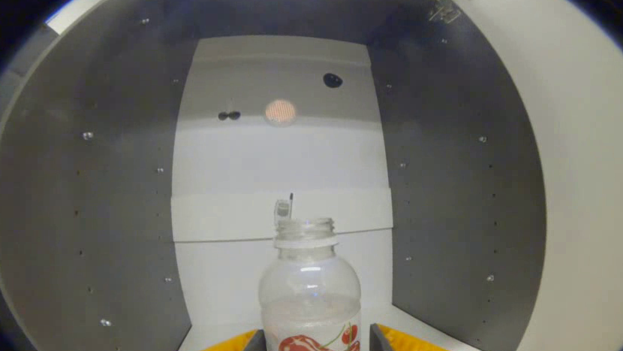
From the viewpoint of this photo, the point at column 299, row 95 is 42.8 centimeters away.
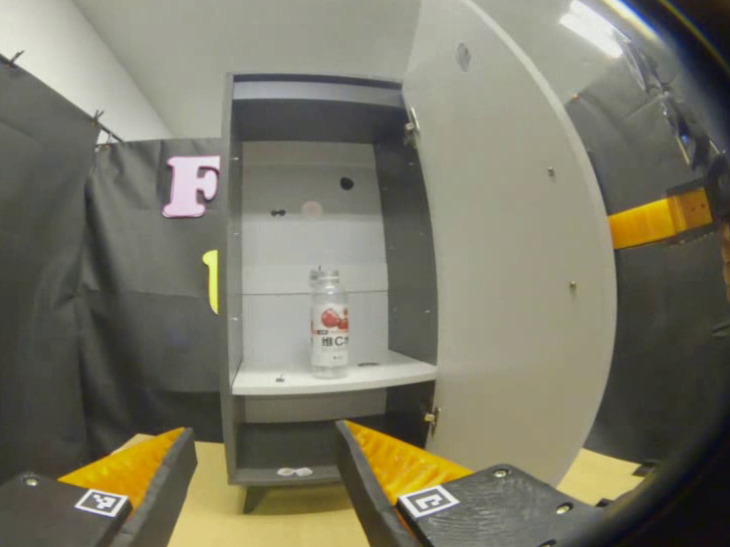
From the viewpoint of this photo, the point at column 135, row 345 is 94.3 centimeters away.
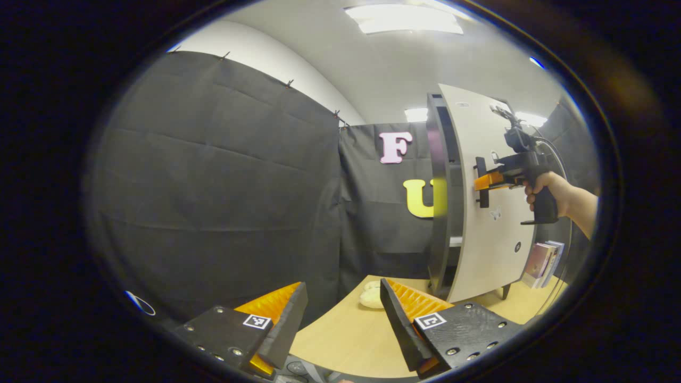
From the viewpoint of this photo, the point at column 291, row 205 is 104.3 centimeters away.
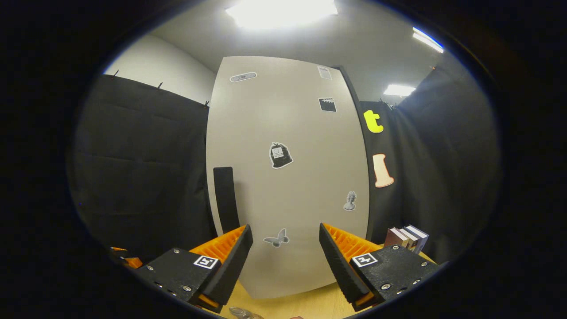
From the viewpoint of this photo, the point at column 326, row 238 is 11.5 centimeters away.
